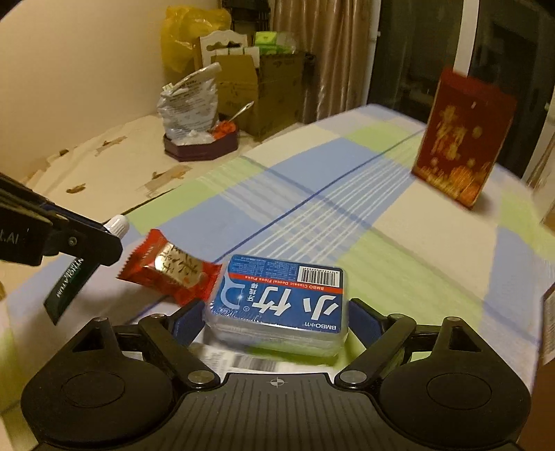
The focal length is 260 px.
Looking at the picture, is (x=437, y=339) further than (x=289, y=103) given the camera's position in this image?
No

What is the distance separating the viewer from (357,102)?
1449 millimetres

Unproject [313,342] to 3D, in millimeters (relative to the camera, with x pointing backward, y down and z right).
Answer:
(-122, 51, 18)

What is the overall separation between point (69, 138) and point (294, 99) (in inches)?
48.82

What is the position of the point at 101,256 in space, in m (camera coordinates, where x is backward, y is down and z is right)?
(-0.120, 0.009, -0.098)

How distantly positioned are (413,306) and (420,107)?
188.5 cm

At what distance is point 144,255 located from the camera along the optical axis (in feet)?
0.552

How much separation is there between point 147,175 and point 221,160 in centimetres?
27.1

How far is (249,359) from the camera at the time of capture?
13.2 centimetres

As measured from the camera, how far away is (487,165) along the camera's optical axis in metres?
0.235

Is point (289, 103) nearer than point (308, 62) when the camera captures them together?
Yes

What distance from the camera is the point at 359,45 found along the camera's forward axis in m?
1.145

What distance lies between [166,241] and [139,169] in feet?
2.745

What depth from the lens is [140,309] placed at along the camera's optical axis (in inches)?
6.80

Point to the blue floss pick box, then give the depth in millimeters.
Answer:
(278,302), 131 millimeters

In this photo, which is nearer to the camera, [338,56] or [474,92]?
[474,92]

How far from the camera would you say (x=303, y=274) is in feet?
0.467

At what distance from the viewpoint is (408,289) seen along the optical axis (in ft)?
0.658

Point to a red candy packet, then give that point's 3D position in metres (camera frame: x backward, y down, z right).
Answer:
(170, 269), at (-0.164, 0.019, -0.072)
